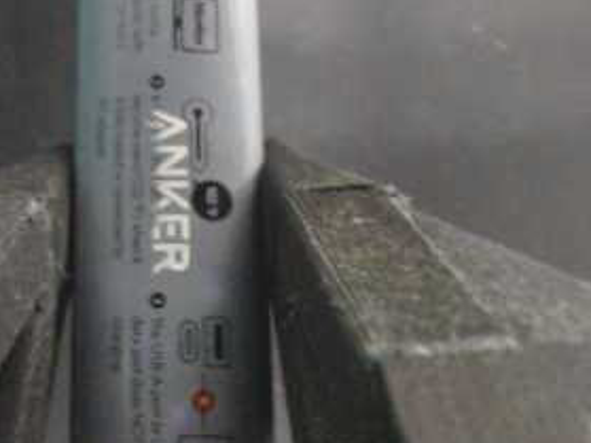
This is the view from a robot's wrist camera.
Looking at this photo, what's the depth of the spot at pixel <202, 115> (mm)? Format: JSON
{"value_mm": 147}
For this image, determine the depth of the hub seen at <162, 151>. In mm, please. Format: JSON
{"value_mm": 145}
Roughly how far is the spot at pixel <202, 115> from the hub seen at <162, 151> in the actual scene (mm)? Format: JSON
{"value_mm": 6}
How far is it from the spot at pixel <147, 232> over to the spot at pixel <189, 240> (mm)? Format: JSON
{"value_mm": 5}
